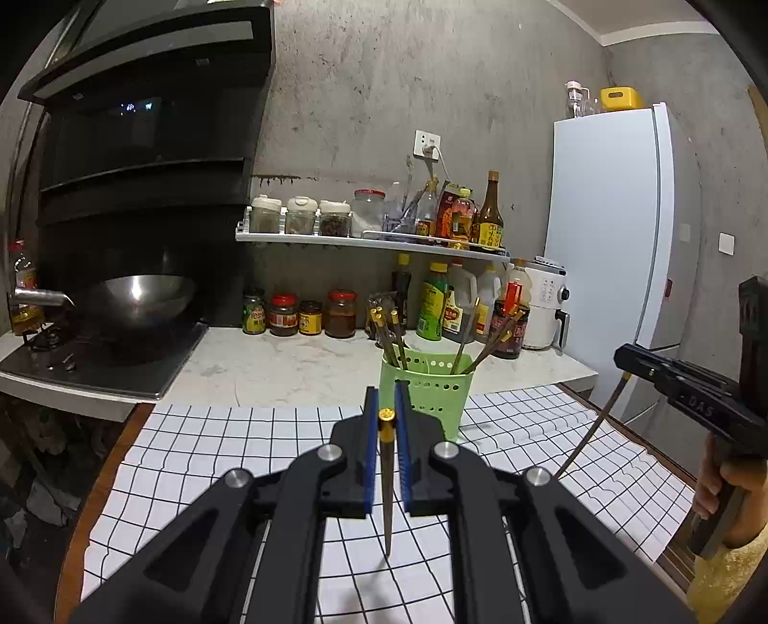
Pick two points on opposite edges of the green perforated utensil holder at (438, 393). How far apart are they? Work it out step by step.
Physical span ≈ 13.5 cm
Edge pixels: (380, 377), (466, 400)
Span in the image = √((466 − 380)² + (400 − 377)²) = 89 px
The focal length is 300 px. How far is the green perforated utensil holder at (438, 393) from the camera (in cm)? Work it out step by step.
Depth = focal length × physical span ÷ span in the image = 300 × 13.5 ÷ 89 = 45.5 cm
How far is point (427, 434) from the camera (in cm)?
9.0
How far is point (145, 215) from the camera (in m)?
0.610
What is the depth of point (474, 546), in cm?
4.6
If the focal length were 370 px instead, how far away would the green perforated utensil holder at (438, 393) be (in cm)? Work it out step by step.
Depth = focal length × physical span ÷ span in the image = 370 × 13.5 ÷ 89 = 56.1 cm
